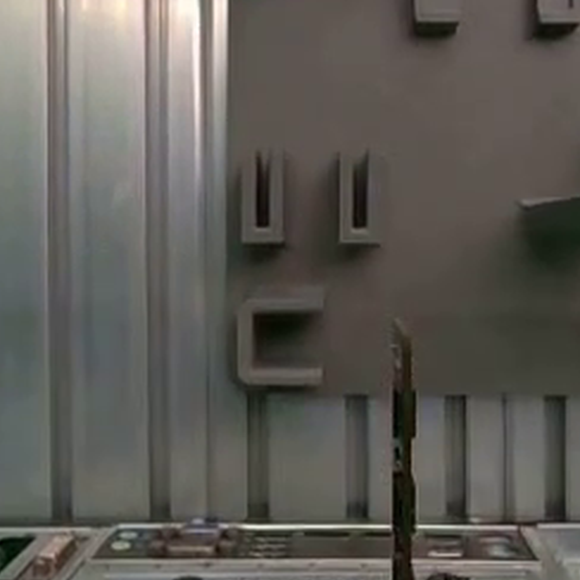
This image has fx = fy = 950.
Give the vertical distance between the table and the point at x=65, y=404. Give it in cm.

0.0cm

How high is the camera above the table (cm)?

37.4cm

